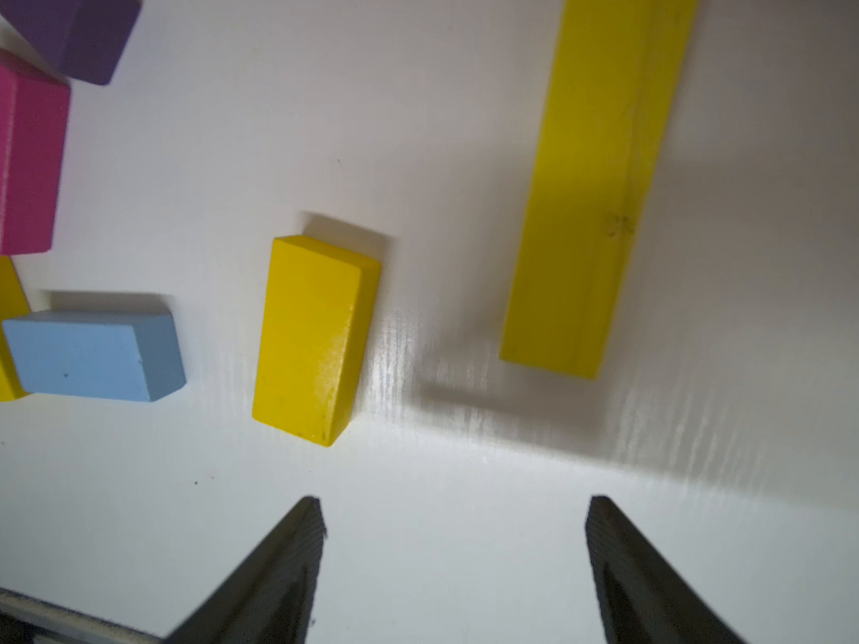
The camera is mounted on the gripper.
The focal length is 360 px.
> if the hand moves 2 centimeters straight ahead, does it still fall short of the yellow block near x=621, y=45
yes
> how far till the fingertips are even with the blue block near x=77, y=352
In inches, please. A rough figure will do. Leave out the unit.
2
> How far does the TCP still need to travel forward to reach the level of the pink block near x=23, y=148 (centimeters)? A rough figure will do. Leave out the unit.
7
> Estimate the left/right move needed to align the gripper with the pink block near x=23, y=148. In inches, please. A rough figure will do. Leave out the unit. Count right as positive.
-6
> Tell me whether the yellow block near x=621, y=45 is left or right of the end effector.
right
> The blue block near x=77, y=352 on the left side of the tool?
yes
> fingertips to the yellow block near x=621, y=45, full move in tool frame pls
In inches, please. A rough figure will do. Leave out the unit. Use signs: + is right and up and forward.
(2, 4, 2)
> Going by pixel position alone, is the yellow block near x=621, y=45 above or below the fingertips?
above
